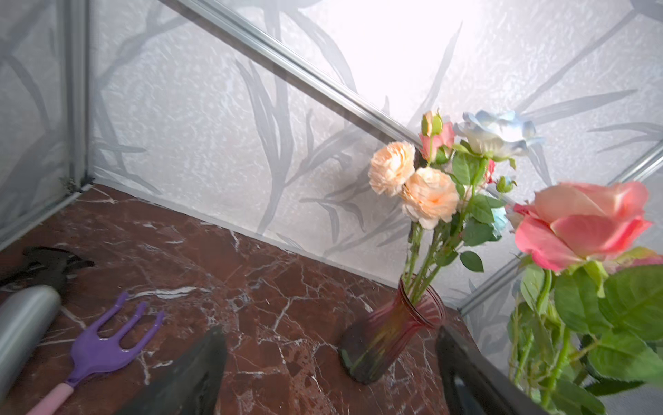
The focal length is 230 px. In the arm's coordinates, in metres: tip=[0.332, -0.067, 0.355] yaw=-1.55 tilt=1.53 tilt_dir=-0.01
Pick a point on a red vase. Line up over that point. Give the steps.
Red vase: pixel (374, 340)
Where the gripper would land: below the picture
Error right in the picture ≈ 0.233 m
Error up in the picture ≈ 0.200 m
Picture right, in the arm's axes = (cos(yaw), sin(yaw)) = (cos(-1.55), sin(-1.55)) = (0.021, -1.000)
Picture up, in the arm's axes = (-sin(yaw), cos(yaw)) = (1.000, 0.021)
Move = error right × picture right + error up × picture up = 0.233 × (0.021, -1.000) + 0.200 × (1.000, 0.021) = (0.205, -0.229) m
Target = tip + move = (0.332, -0.067) + (0.205, -0.229) = (0.537, -0.296) m
Length of the move = √(0.205² + (-0.229)²) = 0.307 m
Lined up before moving (within 0.02 m)? 0.307 ≥ 0.02, so no
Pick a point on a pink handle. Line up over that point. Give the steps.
Pink handle: pixel (63, 394)
Where the gripper would land: below the picture
Error right in the picture ≈ -0.155 m
Error up in the picture ≈ 0.072 m
Picture right, in the arm's axes = (cos(yaw), sin(yaw)) = (cos(-1.55), sin(-1.55)) = (0.021, -1.000)
Picture up, in the arm's axes = (-sin(yaw), cos(yaw)) = (1.000, 0.021)
Move = error right × picture right + error up × picture up = -0.155 × (0.021, -1.000) + 0.072 × (1.000, 0.021) = (0.069, 0.157) m
Target = tip + move = (0.332, -0.067) + (0.069, 0.157) = (0.401, 0.090) m
Length of the move = √(0.069² + 0.157²) = 0.171 m
Lined up before moving (within 0.02 m)? 0.171 ≥ 0.02, so no
